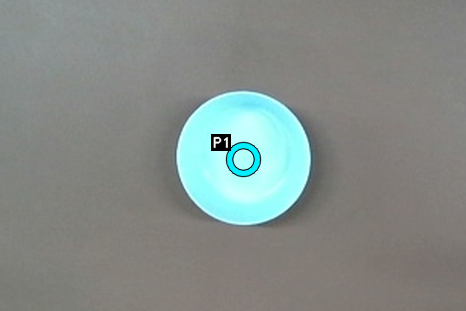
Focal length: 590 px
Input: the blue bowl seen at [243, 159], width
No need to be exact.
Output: 126 mm.
